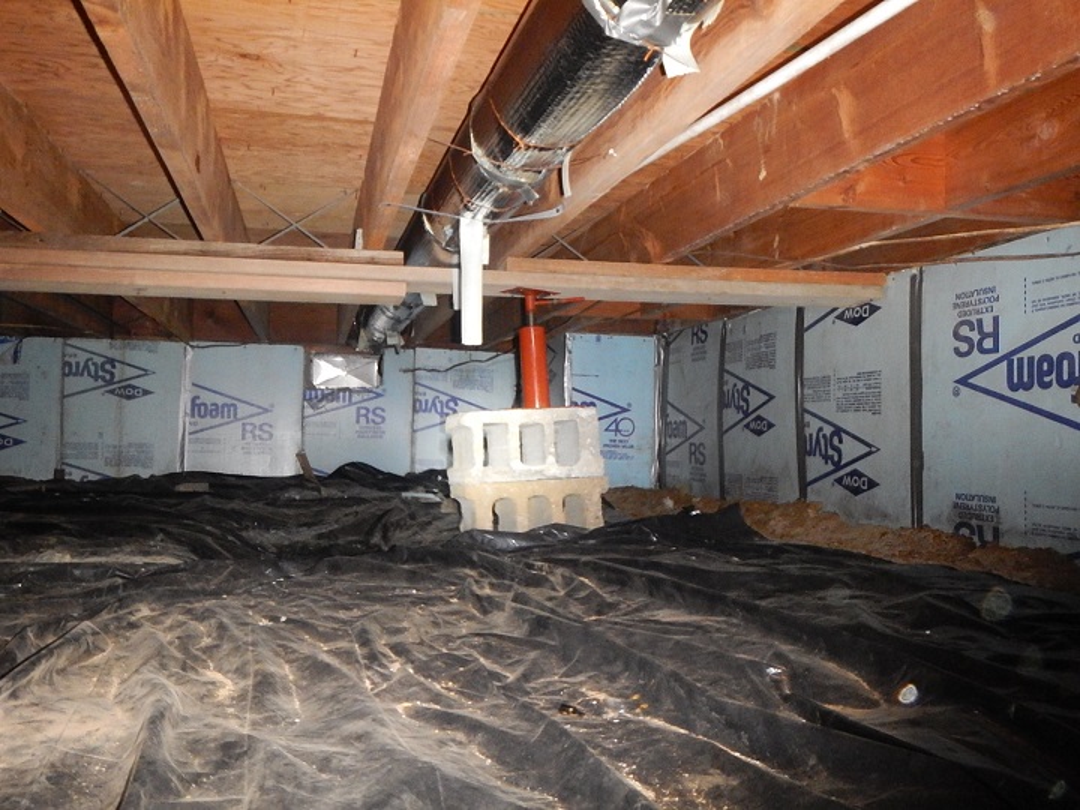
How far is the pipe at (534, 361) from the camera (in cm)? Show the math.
Edges: (532, 325), (535, 408)
Actual size ≈ 23.6 cm
Size in pixels = √((535 - 532)² + (408 - 325)²) = 83 px
Focal length ≈ 870 px
Depth = focal length · actual size / size in pixels = 870 · 23.6 / 83 = 247.4 cm
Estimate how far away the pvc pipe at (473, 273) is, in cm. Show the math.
Edges: (473, 218), (473, 347)
Actual size ≈ 30.1 cm
Size in pixels = 347 - 218 = 129 px
Depth = focal length · actual size / size in pixels = 870 · 30.1 / 129 = 203.0 cm
